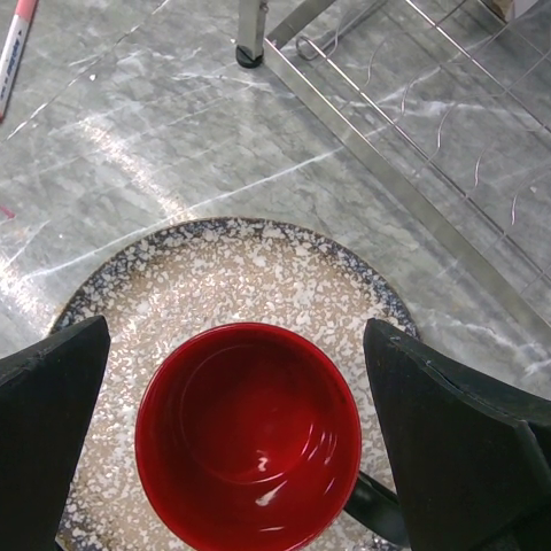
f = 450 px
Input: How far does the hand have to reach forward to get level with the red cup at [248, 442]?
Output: 0.02 m
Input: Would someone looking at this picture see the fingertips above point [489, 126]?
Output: no
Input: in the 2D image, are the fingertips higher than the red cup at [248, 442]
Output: yes
